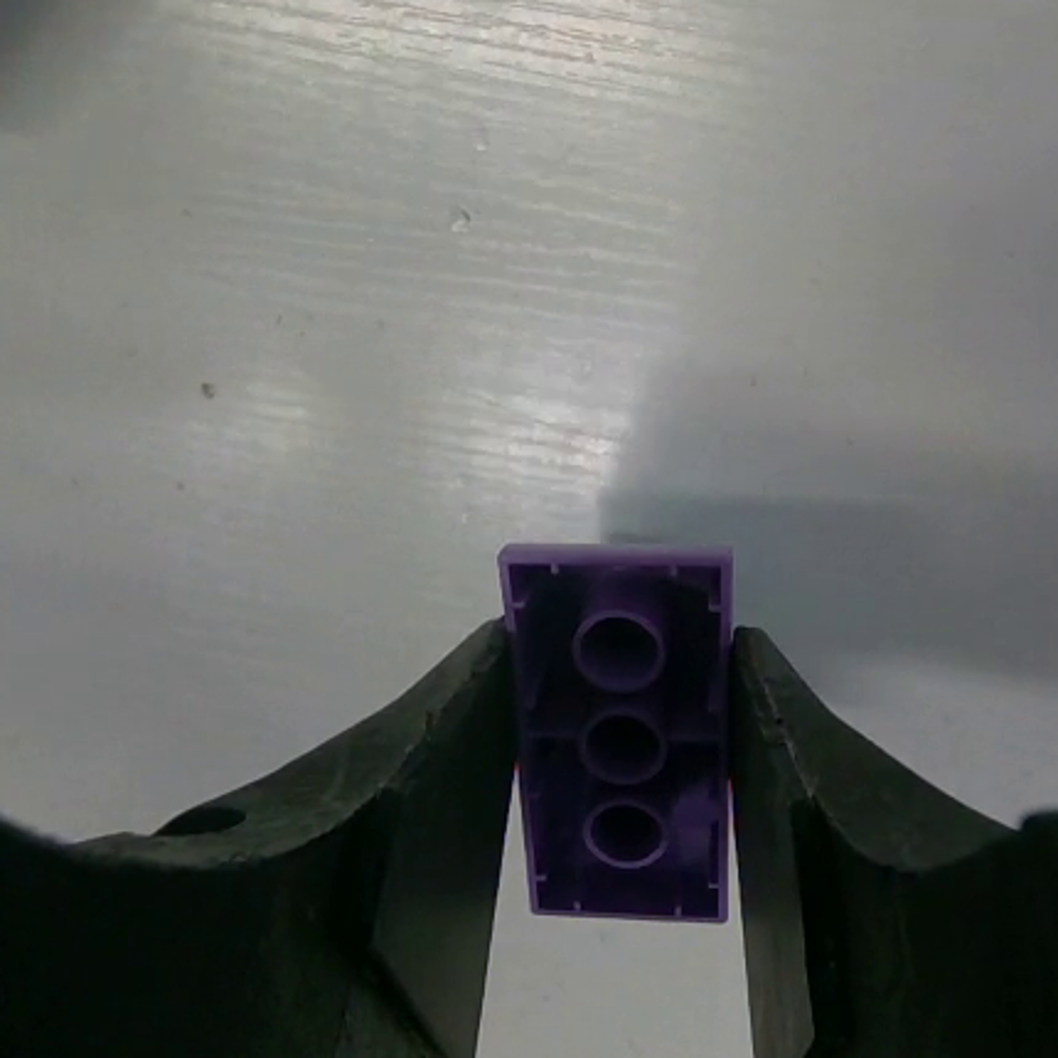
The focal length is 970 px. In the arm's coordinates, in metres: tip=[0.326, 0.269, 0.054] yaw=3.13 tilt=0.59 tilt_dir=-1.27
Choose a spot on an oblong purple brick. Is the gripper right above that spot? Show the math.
Oblong purple brick: at (621, 778)
Going straight down, the gripper lands at: (624, 648)
Error right in the picture ≈ 0.003 m
Error up in the picture ≈ -0.014 m
Picture right, in the arm's axes = (cos(yaw), sin(yaw)) = (cos(3.13), sin(3.13)) = (-1.000, 0.012)
Picture up, in the arm's axes = (-sin(yaw), cos(yaw)) = (-0.012, -1.000)
Move = error right × picture right + error up × picture up = 0.003 × (-1.000, 0.012) + (-0.014) × (-0.012, -1.000) = (-0.003, 0.014) m
Target = tip + move = (0.326, 0.269) + (-0.003, 0.014) = (0.323, 0.283) m
Length of the move = √((-0.003)² + 0.014²) = 0.014 m
Lined up (within 0.02 m)? 0.014 < 0.02, so yes
